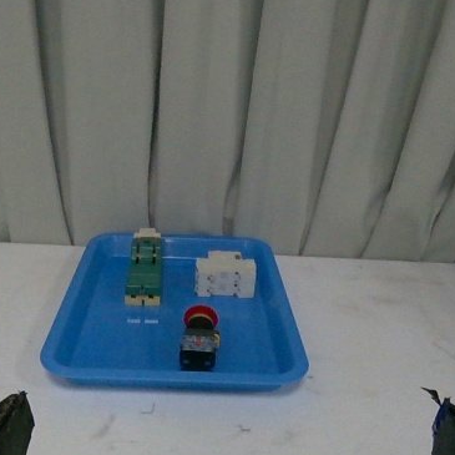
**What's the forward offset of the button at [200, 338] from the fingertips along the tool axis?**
13 inches

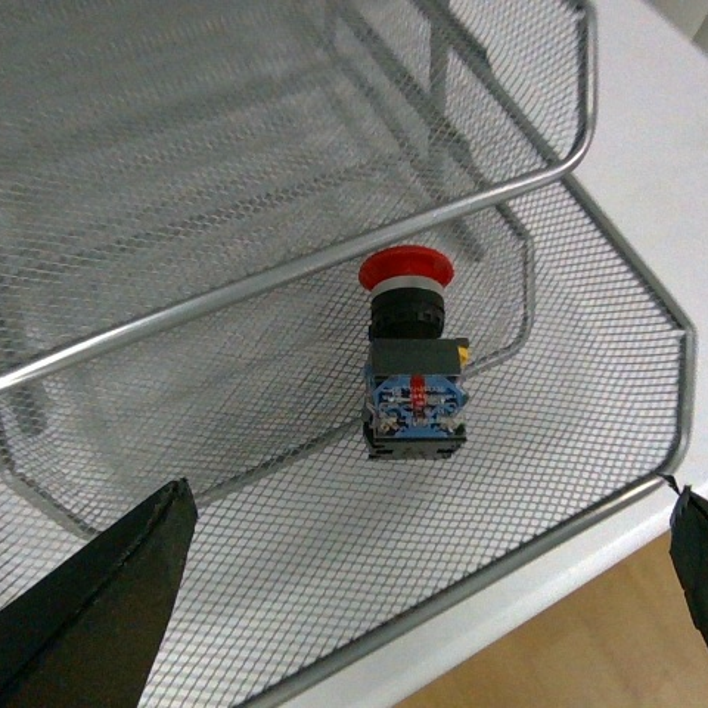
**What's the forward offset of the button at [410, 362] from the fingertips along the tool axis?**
4 inches

